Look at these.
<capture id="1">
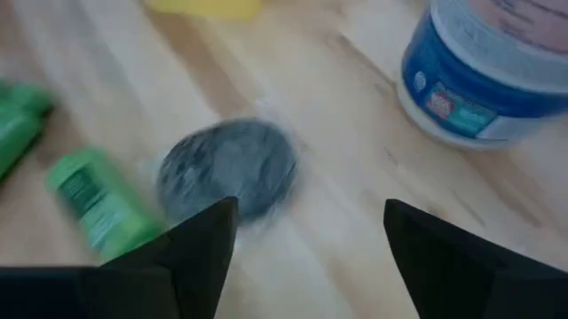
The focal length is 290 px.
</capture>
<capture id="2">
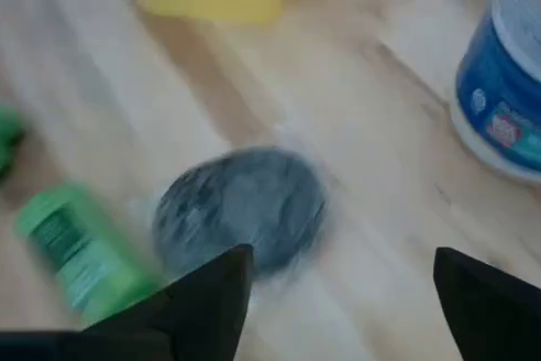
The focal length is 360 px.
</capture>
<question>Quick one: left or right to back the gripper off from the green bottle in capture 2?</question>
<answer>right</answer>
